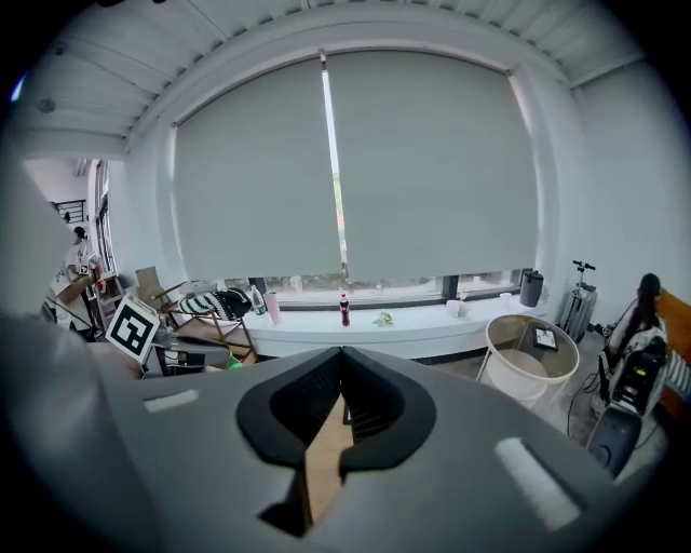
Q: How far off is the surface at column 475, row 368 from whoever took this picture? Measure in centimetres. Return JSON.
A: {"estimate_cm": 96.0}
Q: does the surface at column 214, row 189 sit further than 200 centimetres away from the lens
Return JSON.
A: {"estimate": false}
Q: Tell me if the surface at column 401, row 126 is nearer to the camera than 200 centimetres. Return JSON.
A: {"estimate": true}
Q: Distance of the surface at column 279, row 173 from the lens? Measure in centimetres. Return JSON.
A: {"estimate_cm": 101.5}
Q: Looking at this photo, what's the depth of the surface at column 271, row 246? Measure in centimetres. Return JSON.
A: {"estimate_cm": 117.4}
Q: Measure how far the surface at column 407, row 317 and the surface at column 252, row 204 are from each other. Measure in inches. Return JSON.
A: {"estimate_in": 57.5}
